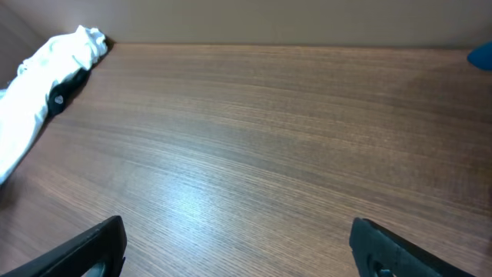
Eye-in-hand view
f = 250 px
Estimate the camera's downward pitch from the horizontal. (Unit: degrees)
54
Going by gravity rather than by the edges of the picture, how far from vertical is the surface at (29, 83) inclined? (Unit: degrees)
81
